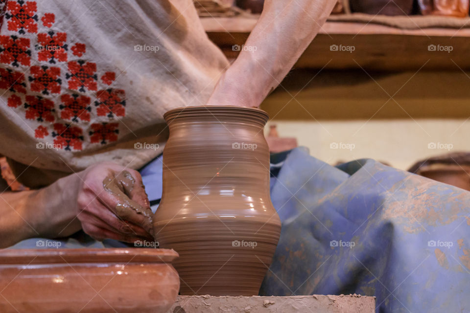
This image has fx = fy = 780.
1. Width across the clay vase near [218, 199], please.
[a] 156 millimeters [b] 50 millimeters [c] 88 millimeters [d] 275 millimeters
[a]
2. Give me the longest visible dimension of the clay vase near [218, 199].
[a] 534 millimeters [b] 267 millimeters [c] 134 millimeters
[b]
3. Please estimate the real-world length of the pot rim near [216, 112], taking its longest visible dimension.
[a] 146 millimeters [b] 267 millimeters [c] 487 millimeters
[a]
